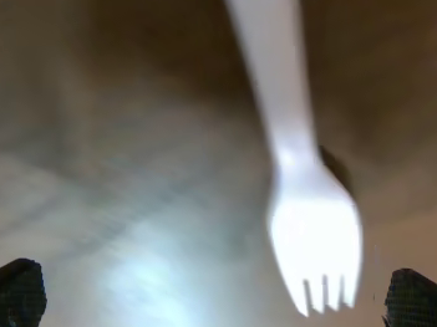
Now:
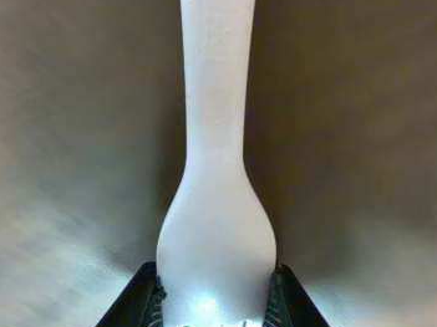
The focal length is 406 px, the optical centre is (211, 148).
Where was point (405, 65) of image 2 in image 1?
[415, 32]
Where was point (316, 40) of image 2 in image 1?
[354, 8]
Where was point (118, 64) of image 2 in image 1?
[195, 14]
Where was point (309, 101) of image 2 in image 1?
[343, 55]
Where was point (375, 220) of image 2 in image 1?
[380, 150]
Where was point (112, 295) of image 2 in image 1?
[169, 210]
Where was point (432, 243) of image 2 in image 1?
[419, 168]
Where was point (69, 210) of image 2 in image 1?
[139, 138]
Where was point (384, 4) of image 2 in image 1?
out of view
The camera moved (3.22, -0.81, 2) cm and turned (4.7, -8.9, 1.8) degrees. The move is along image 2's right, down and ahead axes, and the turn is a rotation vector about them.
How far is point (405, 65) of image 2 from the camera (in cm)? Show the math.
In image 1: (415, 32)
Lens distortion: small
Corrected for the turn = (415, 32) rotated by (-4.7, 8.9, -1.8) degrees = (492, 50)
Parallax in x = 492 - 405 = 87 px
Pixels from centre = 492 - 211 = 281 px
Depth = (focal length × move right - pixels from centre × move ahead) / parallax = (406 × 3.22 - 281 × 2) / 87 = (1307.32 - 562) / 87 = 745.32 / 87 = 8.6 cm
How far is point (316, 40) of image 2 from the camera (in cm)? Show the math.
In image 1: (354, 8)
Lens distortion: small
Corrected for the turn = (354, 8) rotated by (-4.7, 8.9, -1.8) degrees = (420, 31)
Parallax in x = 420 - 316 = 104 px
Pixels from centre = 420 - 211 = 209 px
Depth = (focal length × move right - pixels from centre × move ahead) / parallax = (406 × 3.22 - 209 × 2) / 104 = (1307.32 - 418) / 104 = 889.32 / 104 = 8.6 cm
